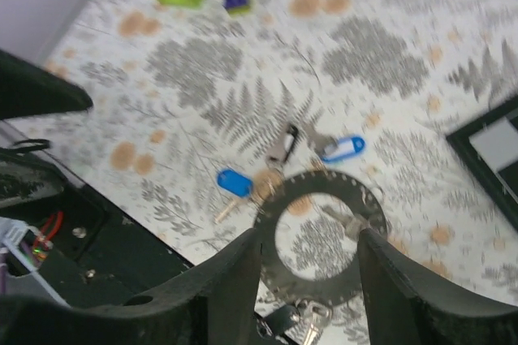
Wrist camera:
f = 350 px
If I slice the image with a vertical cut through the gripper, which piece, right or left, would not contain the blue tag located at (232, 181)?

right

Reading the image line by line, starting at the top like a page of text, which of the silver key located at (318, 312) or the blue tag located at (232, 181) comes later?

the silver key

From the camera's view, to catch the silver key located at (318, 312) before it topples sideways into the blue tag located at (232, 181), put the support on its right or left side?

left

